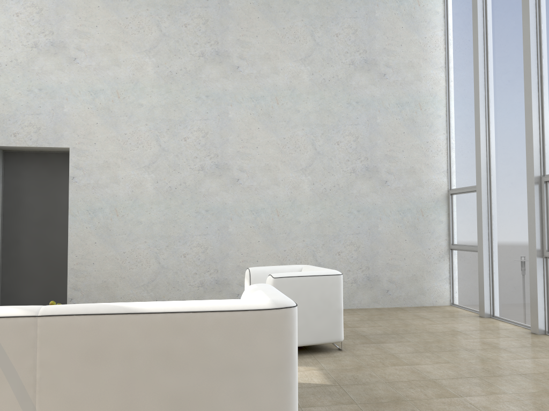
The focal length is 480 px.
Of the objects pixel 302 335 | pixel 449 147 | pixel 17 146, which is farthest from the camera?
pixel 449 147

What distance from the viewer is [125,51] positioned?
6067 mm

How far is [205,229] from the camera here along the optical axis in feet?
20.1

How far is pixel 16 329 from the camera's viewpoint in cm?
227

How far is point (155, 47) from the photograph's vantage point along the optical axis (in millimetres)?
6131

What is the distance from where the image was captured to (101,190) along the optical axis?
19.5ft

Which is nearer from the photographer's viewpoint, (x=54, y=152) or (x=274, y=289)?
(x=274, y=289)

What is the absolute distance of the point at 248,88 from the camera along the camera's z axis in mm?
6305

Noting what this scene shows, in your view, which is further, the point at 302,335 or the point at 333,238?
the point at 333,238

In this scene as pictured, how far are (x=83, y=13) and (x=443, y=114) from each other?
16.4ft

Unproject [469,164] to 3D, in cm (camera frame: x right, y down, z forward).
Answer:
(257, -55, 624)

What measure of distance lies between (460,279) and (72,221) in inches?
202

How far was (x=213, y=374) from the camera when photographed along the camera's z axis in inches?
95.0

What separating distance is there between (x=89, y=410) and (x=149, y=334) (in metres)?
0.45

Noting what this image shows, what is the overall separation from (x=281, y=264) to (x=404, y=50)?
136 inches

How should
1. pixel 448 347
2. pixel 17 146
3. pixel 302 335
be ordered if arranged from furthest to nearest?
pixel 17 146 > pixel 448 347 > pixel 302 335

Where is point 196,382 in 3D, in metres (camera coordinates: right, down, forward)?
(-0.39, 0.89, 2.40)

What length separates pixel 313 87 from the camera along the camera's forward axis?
6451mm

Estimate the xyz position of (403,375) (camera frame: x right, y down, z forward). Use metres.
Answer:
(0.95, 1.26, 3.51)

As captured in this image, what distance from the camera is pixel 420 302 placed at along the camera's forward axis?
258 inches

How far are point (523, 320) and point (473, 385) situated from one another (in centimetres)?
235

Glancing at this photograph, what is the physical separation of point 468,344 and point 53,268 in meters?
4.99

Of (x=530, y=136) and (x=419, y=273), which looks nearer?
(x=530, y=136)
